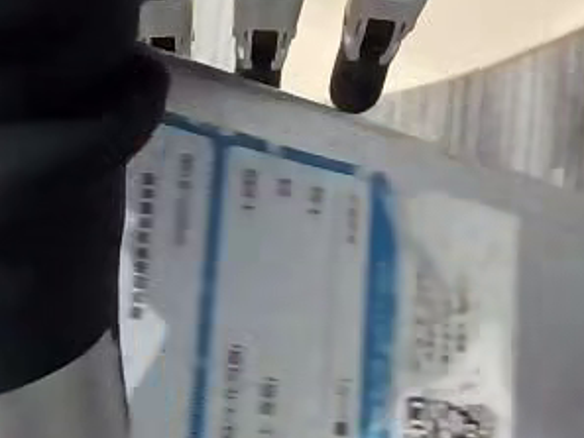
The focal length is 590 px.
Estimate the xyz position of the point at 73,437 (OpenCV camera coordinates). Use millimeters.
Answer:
(-22, 22, 57)

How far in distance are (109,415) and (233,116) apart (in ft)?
0.233

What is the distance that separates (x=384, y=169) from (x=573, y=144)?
2.147 feet

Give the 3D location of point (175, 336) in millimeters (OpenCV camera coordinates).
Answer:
(-21, 21, 102)

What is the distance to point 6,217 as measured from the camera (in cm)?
4.5

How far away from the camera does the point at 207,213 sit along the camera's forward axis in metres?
0.110

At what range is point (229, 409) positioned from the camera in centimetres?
10.5

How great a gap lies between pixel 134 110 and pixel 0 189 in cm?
1.4

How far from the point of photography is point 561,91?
746 mm

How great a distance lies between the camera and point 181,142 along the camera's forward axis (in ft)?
0.358

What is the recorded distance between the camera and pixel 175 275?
0.340 feet

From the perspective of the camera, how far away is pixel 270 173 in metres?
0.120

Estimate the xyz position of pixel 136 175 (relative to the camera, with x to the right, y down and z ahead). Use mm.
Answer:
(-27, -8, 102)

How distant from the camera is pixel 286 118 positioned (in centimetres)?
12.5

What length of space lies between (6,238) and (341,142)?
0.310 feet

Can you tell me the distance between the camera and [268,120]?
0.122 metres
